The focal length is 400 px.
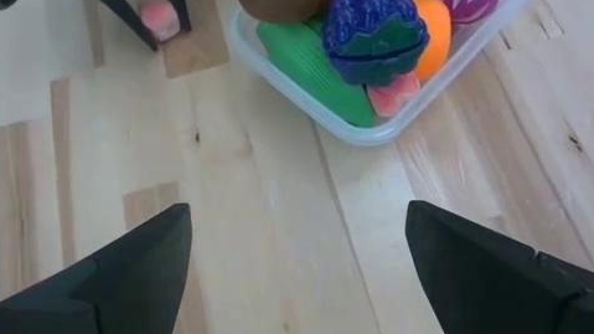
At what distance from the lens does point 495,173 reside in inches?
9.97

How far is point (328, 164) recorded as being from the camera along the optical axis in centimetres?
25.7

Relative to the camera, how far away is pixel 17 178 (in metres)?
0.260

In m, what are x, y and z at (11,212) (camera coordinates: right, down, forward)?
(-0.191, 0.031, 0.253)

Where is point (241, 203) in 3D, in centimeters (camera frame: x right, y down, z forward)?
(-3.5, 2.2, 25.2)

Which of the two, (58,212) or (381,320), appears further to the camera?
(58,212)

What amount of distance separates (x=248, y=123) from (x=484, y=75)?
157 mm

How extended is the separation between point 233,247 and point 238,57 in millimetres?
131

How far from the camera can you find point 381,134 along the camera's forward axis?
0.681 ft

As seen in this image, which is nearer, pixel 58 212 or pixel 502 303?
pixel 502 303

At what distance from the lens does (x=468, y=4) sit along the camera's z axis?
23.9 centimetres

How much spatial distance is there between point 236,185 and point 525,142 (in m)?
0.180

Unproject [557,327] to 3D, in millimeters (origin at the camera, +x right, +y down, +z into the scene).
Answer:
(38, 23, 64)

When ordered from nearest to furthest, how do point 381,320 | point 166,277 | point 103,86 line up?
point 166,277 < point 381,320 < point 103,86

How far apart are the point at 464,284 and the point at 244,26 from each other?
19.8cm

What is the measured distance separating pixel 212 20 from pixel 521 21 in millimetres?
215

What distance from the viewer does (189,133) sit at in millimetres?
266

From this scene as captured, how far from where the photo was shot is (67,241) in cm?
24.8

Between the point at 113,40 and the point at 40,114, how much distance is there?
76mm

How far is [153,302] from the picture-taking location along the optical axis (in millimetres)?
78

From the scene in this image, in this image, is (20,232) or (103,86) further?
(103,86)

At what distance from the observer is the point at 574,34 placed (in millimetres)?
277

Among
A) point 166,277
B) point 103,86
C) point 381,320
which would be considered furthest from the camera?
point 103,86
